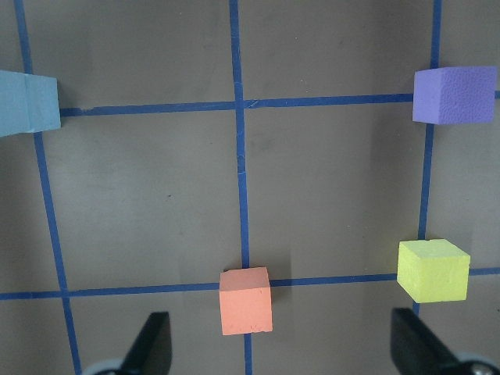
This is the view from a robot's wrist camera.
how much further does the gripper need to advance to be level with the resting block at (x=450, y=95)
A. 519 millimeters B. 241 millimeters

B

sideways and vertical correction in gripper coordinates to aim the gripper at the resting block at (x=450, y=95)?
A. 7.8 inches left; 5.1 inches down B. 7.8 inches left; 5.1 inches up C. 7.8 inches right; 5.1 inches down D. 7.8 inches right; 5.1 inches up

D

